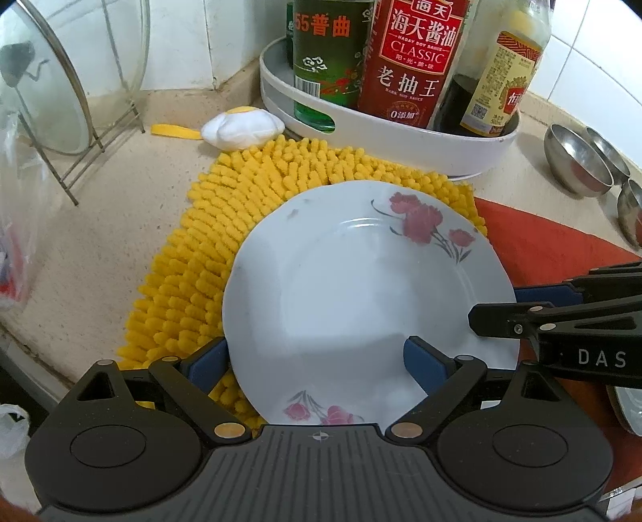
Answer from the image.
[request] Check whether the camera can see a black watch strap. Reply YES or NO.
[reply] NO
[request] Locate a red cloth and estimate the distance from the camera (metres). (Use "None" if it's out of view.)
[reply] (542, 245), 0.23 m
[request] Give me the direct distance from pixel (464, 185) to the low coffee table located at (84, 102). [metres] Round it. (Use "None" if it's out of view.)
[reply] None
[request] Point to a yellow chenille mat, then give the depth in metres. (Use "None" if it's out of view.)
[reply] (225, 225), 0.20 m
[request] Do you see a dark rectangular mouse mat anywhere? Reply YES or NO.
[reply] NO
